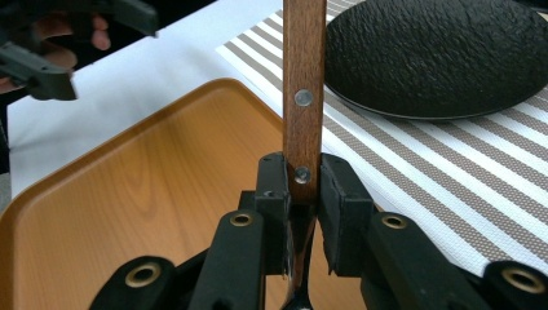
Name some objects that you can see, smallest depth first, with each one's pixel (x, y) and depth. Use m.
- striped placemat: [477, 187], 0.201 m
- brown wooden tray: [162, 186], 0.257 m
- black textured plate: [394, 58], 0.288 m

